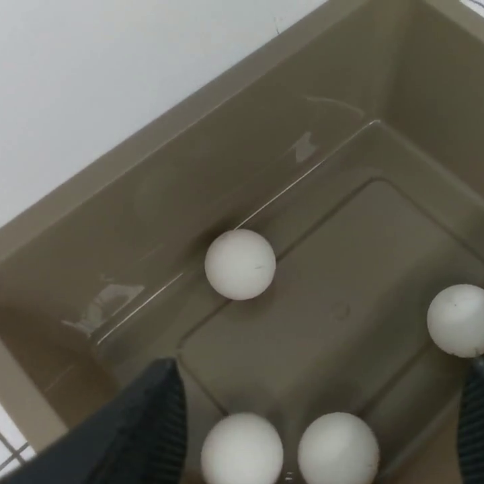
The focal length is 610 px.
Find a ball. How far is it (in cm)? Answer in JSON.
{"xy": [240, 254], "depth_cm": 32.8}
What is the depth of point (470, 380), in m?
0.11
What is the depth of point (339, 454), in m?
0.29
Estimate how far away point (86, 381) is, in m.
0.30
